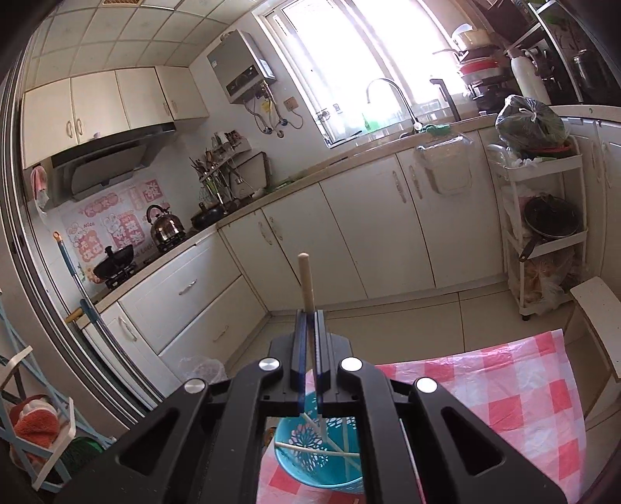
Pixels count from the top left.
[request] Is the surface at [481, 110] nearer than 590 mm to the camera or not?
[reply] no
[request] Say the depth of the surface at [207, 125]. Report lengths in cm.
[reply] 165.3 cm
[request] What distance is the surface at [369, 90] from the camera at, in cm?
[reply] 119.9 cm
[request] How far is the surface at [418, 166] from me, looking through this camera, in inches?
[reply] 32.8 in
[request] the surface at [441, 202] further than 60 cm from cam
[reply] yes
